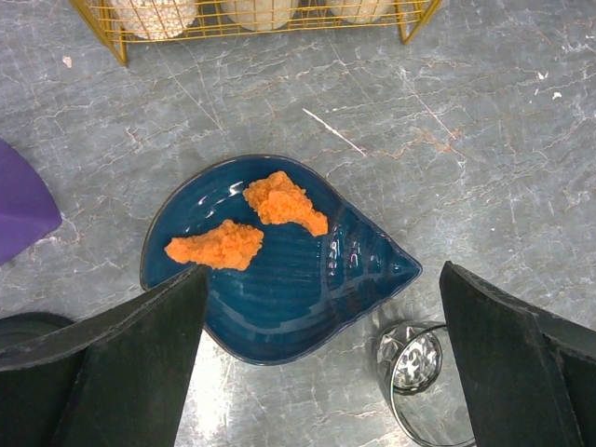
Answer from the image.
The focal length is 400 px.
the surface at (310, 63) further than 0.6 m from cam
Write 1 for yes and 0 for no. Answer: 0
Is the surface at (120, 379) more in the foreground than the surface at (561, 95)? Write 1 for yes and 0 for no. Answer: 1
camera to the surface at (344, 368) distance pls
(Unit: meters) Answer: 0.342 m
Need to know the nearer one: the surface at (126, 429) or the surface at (452, 373). Answer: The surface at (126, 429)
Quick one: depth of the surface at (403, 72) (meters)? Answer: 0.370 m
Taking depth into account, what's the distance between the surface at (126, 429) and the surface at (561, 95) (meters)? Answer: 0.453 m
